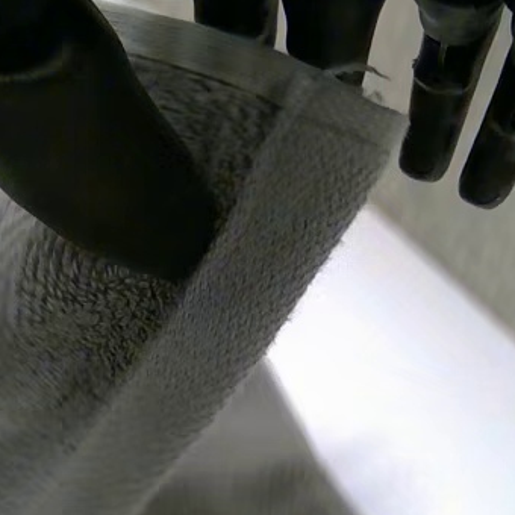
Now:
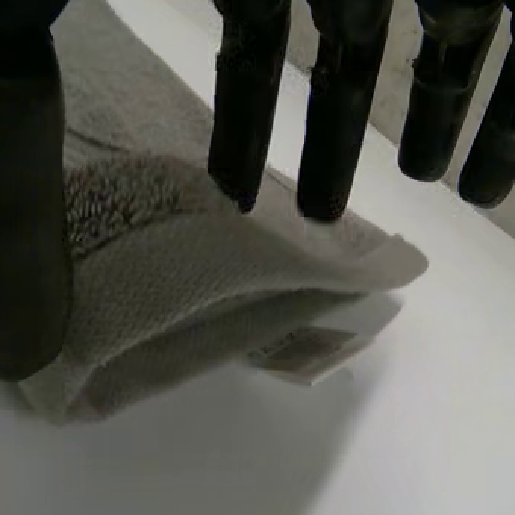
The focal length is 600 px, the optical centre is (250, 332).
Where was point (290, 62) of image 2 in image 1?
[420, 250]
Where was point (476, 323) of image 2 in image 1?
out of view
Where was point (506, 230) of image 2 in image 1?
out of view
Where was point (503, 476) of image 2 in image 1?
out of view
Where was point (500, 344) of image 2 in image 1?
out of view
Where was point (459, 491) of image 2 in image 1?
out of view
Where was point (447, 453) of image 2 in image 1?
out of view
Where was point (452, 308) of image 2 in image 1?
out of view
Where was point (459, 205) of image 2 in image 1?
out of view
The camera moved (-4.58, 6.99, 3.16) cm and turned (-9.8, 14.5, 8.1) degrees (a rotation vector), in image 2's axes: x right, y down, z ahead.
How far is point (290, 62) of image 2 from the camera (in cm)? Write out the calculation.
Same point in image 1: (420, 250)
Lens distortion: small
Corrected for the turn = (420, 250) rotated by (9.8, -14.5, -8.1) degrees = (247, 134)
Disparity in y = 134 − 62 = 72 px
Pixels from centre = 134 − 332 = -198 px
Depth = (focal length × move down − pixels from centre × move ahead) ÷ disparity = (600 × 6.99 − (-198) × 3.16) ÷ 72 = (4194 − (-625.68)) ÷ 72 = 4819.68 ÷ 72 = 66.9 cm
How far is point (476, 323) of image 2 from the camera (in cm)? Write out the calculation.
Same point in image 1: out of view, so can't triangulate
Depth by eye ≈ 38.1 cm
